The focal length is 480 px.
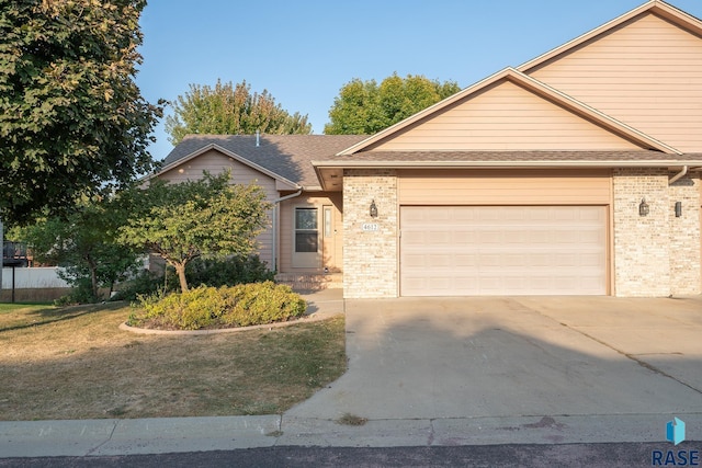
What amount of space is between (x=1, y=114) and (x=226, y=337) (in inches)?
175

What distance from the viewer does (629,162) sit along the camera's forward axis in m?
11.3

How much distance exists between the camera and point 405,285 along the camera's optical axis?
12.0m

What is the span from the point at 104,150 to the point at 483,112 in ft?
28.9

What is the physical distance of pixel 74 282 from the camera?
14859mm

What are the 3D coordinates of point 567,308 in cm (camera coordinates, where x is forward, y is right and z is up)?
(1023, 460, -158)

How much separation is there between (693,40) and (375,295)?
11.8 meters

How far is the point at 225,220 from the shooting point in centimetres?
963

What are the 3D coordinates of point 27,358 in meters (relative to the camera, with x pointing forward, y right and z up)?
(6.93, -4.65, -1.80)

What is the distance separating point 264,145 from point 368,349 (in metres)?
14.1

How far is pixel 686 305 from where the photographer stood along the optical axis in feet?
35.1

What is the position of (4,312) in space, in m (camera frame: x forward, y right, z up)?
(11.77, -8.45, -1.93)

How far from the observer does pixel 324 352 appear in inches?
275

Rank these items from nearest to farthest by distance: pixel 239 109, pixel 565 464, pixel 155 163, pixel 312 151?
pixel 565 464 < pixel 155 163 < pixel 312 151 < pixel 239 109

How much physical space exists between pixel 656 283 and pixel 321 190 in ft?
32.1

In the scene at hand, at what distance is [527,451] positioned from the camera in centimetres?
409

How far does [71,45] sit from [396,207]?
7497 millimetres

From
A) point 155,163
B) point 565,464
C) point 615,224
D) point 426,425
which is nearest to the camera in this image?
point 565,464

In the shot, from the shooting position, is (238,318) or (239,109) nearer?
(238,318)

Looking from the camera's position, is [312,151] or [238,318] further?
[312,151]

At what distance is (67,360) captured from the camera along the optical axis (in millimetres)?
6867

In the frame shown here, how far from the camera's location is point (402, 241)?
12023 mm

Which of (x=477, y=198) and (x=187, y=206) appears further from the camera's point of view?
(x=477, y=198)
